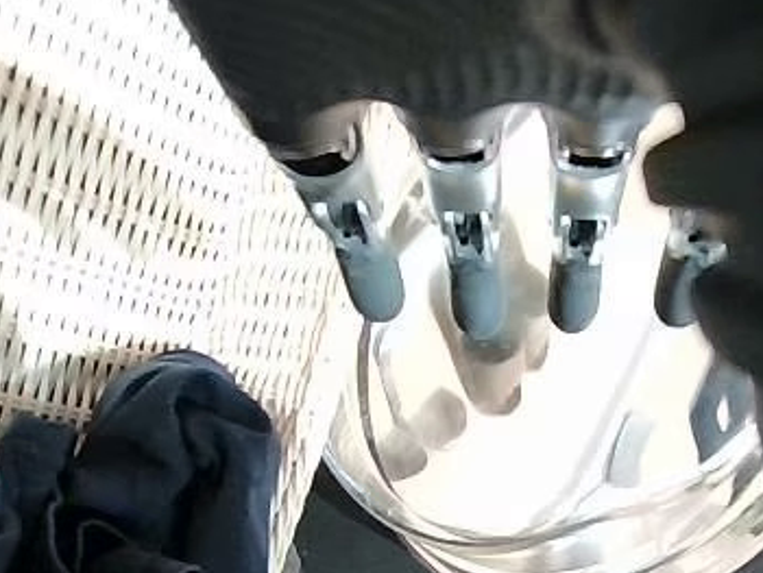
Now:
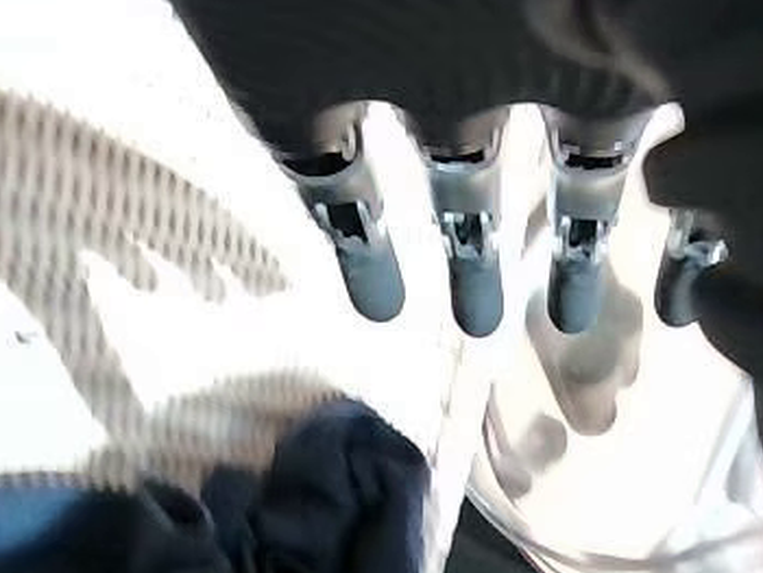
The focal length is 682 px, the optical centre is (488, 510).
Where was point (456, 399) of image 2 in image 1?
[318, 363]
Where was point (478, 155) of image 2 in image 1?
on the gripper
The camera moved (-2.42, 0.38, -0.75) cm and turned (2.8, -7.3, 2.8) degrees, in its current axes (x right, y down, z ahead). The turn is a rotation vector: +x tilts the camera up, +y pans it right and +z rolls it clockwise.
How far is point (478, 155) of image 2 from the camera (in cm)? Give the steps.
Match in image 1: it moves with the camera, so can't triangulate
Depth ≈ 13.3 cm
